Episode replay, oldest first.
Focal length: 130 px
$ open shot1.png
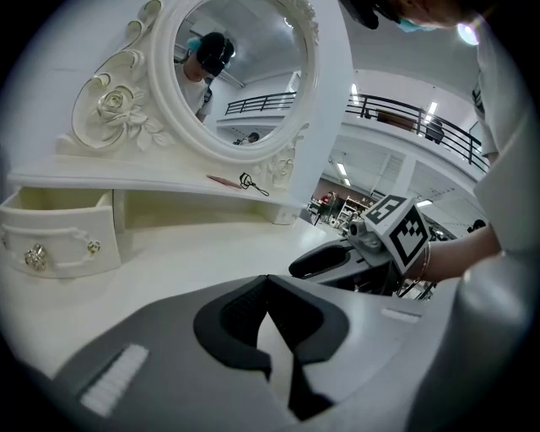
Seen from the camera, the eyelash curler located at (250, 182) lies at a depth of 35.0 centimetres.
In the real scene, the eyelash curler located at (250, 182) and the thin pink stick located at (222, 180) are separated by 9.7 centimetres, point to point.
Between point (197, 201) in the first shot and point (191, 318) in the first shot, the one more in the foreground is point (191, 318) in the first shot.
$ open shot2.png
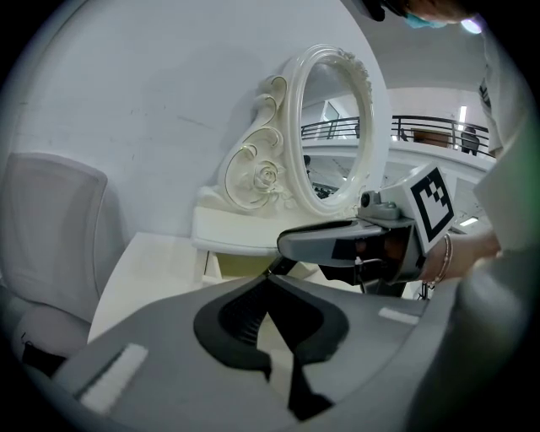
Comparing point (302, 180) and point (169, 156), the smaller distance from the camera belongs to point (169, 156).
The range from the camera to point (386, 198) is 11.2 centimetres.
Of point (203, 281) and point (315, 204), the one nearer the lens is point (203, 281).
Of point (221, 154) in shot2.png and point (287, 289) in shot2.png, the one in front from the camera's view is point (287, 289) in shot2.png.
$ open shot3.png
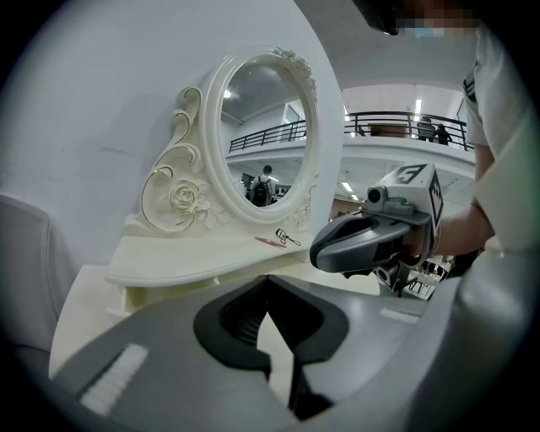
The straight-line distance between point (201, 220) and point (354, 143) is 346.5 centimetres.
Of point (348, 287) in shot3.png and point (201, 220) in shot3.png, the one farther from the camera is point (348, 287) in shot3.png.
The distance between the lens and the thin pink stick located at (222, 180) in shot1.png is 26.7 centimetres.
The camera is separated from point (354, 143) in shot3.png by 240.9 centimetres.
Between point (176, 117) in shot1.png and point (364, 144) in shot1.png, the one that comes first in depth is point (176, 117) in shot1.png.
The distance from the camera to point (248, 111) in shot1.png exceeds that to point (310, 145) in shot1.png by 351.7 centimetres.
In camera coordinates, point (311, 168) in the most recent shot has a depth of 57.7 centimetres.
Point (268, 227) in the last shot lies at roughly 44.0 centimetres from the camera.
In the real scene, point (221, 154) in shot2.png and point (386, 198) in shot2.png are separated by 29.2 centimetres, point to point.
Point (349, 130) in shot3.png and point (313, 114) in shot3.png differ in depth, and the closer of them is point (313, 114) in shot3.png.
